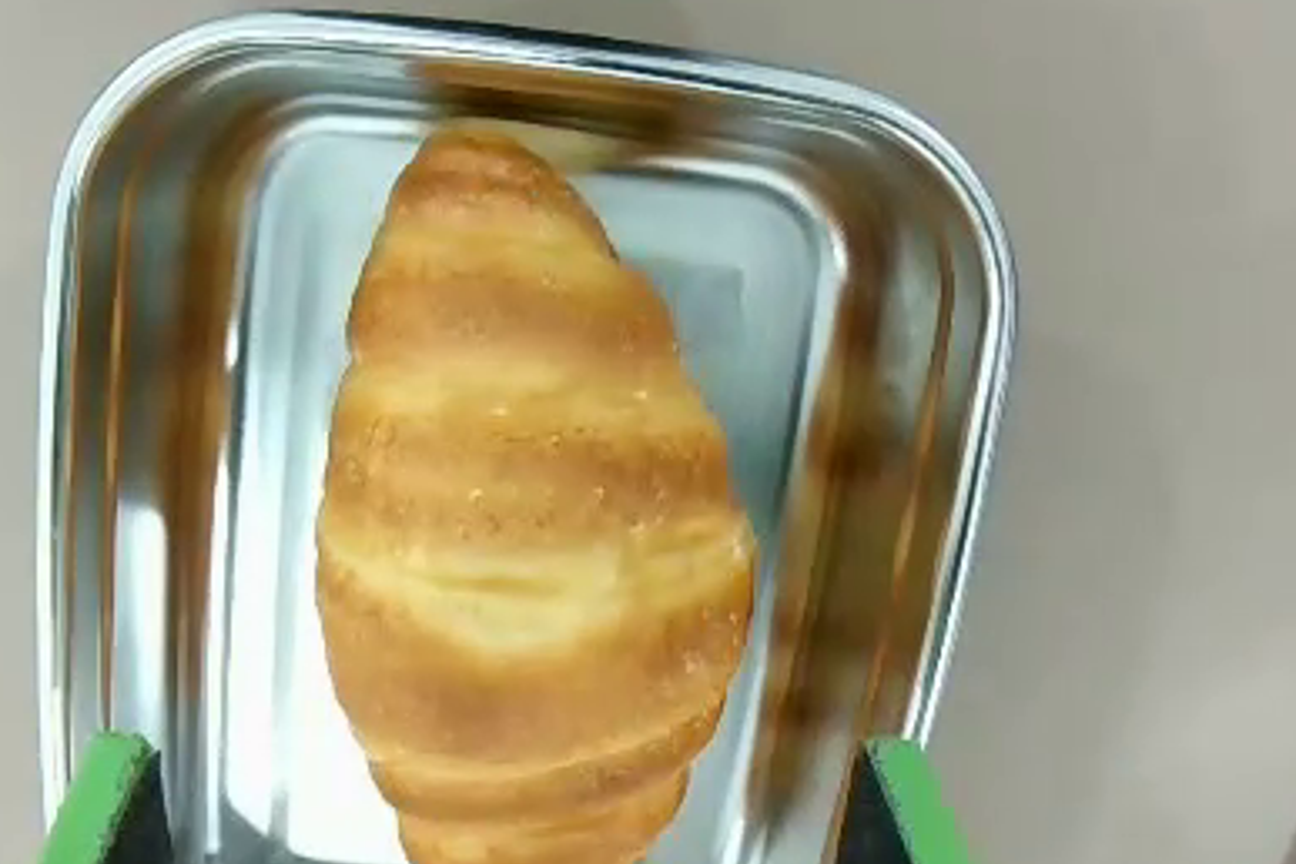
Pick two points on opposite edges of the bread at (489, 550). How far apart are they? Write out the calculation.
True size ≈ 6.5 cm
Edges: (319, 550), (751, 550)
Size in the image = 751 - 319 = 432 px
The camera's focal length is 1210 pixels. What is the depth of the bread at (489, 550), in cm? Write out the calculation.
Depth = focal length × true size / size in the image = 1210 × 6.5 / 432 = 18.2 cm
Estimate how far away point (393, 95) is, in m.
0.18
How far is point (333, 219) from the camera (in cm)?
20.1
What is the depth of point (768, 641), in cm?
21.3
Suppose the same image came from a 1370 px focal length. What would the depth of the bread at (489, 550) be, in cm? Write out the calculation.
Depth = focal length × true size / size in the image = 1370 × 6.5 / 432 = 20.6 cm
